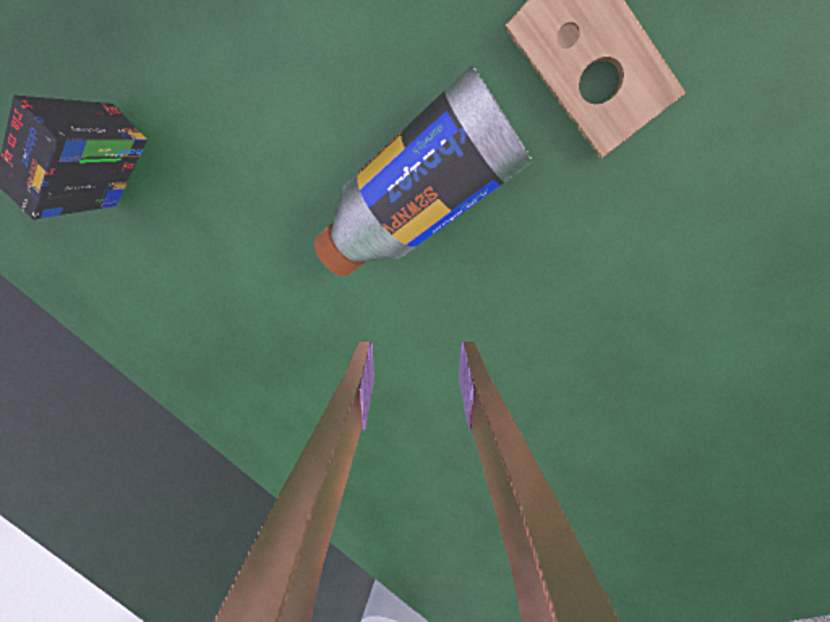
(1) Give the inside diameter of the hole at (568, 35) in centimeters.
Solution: 1.0 centimeters
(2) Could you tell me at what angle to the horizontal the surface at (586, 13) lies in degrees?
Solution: 0 degrees
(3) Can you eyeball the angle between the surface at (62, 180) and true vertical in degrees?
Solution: 0 degrees
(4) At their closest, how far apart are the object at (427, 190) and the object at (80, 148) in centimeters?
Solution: 15.2 centimeters
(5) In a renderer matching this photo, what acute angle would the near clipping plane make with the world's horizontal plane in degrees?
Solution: 30 degrees
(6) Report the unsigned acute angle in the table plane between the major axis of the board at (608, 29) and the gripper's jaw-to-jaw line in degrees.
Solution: 47 degrees
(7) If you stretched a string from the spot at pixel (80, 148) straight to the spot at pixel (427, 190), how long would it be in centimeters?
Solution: 22.2 centimeters
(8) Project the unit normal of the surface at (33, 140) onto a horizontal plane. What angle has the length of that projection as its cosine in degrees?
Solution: 90 degrees
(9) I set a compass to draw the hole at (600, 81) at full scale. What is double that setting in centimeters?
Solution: 1.9 centimeters
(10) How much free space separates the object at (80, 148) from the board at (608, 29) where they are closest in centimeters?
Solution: 24.7 centimeters
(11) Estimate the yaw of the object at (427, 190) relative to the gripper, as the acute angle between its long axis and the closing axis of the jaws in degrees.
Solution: 38 degrees
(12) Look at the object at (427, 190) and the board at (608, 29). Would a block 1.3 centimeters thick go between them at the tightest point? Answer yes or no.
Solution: yes
